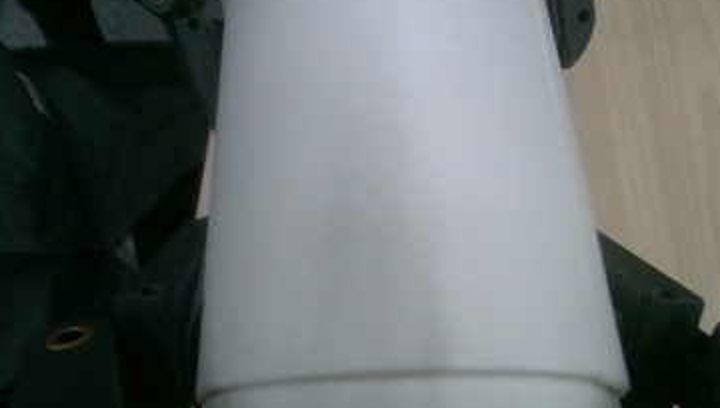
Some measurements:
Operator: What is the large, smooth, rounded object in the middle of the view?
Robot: A white cup-like cylinder
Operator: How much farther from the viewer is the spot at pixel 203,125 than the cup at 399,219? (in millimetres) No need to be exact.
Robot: Approximately 218 mm
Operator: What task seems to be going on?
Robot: Gripping a smooth, rounded object
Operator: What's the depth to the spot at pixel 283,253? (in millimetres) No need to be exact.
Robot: Approximately 61 mm
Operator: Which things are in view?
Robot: White cup-like cylinder, black gripper parts, dark material, light wood-look surface
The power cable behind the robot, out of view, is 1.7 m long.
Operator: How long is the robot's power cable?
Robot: The power cable is 1.7 m long.
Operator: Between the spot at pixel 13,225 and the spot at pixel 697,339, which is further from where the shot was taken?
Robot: The spot at pixel 13,225
